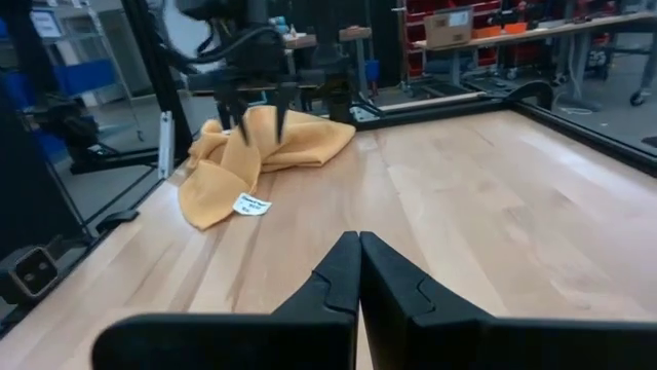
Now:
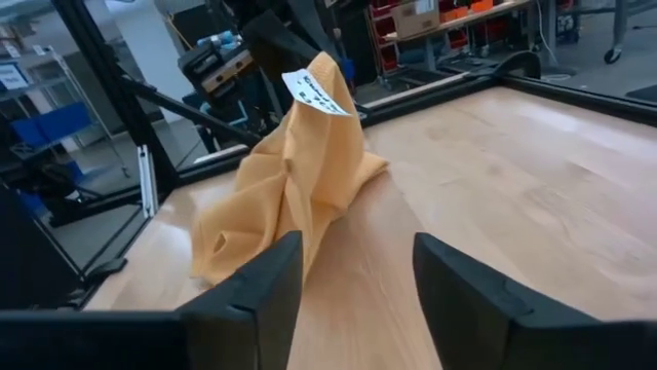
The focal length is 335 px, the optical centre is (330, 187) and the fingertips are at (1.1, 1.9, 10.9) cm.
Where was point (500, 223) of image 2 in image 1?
[479, 232]
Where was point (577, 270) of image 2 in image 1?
[534, 281]
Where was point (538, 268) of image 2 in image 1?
[501, 275]
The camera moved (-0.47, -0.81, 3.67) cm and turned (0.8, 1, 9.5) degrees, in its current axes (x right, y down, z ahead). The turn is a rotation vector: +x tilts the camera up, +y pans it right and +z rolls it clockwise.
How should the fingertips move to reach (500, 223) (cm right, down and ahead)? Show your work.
Match in image 1: (479, 232)
Lens distortion: small
With the camera's turn undone = (479, 232) rotated by (-0.8, -1, -9.5) degrees = (478, 212)
Disparity in x = 478 − 500 = -22 px
Pixels from centre = 478 − 330 = 148 px
Depth = (focal length × move right − pixels from centre × move ahead) / disparity = (335 × (-0.47) − 148 × 3.67) / (-22) = (-157.45 − 543.16) / (-22) = -700.61 / (-22) = 31.8 cm
Right of the camera ≈ 16.3 cm
Down from the camera ≈ 3.4 cm
From the fingertips = (right, down, depth) − fingertips = (16.3, 3.4, 31.8) − (1.1, 1.9, 10.9) = (15.2, 1.5, 20.9) cm
Between the fingers? no
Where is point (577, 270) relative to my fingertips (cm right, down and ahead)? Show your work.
Match in image 1: (534, 281)
Lens distortion: small
With the camera's turn undone = (534, 281) rotated by (-0.8, -1, -9.5) degrees = (540, 251)
Disparity in x = 540 − 577 = -37 px
Pixels from centre = 540 − 330 = 210 px
Depth = (focal length × move right − pixels from centre × move ahead) / disparity = (335 × (-0.47) − 210 × 3.67) / (-37) = (-157.45 − 770.7) / (-37) = -928.15 / (-37) = 25.1 cm
Right of the camera ≈ 18.8 cm
Down from the camera ≈ 6.3 cm
From the fingertips = (right, down, depth) − fingertips = (18.8, 6.3, 25.1) − (1.1, 1.9, 10.9) = (17.7, 4.4, 14.2) cm
Between the fingers? no
